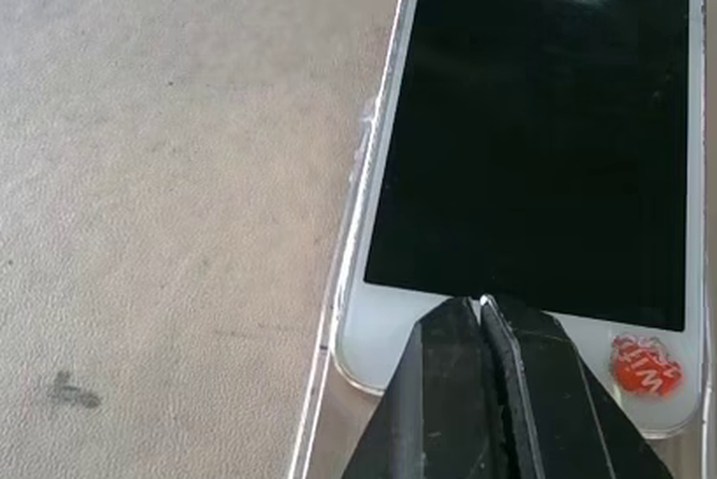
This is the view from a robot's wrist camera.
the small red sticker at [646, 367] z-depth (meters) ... 0.105
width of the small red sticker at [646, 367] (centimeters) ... 1.1
